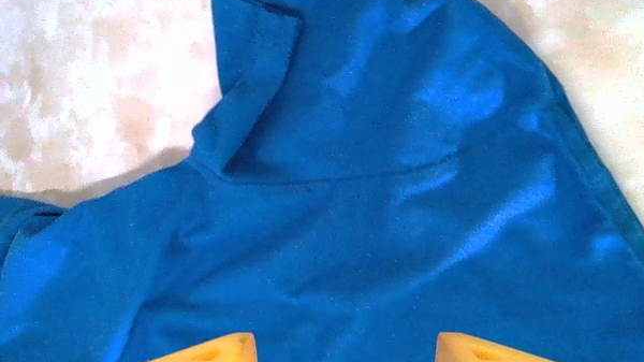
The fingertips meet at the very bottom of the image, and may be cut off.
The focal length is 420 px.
<question>The cloth at (408, 170) — how far ahead of the fingertips along the approach axis? Answer in cm.</question>
<answer>13.2 centimetres</answer>
<question>Quick one: is the cloth at (408, 170) leftward of the tool tip? Yes or no?</question>
<answer>no</answer>
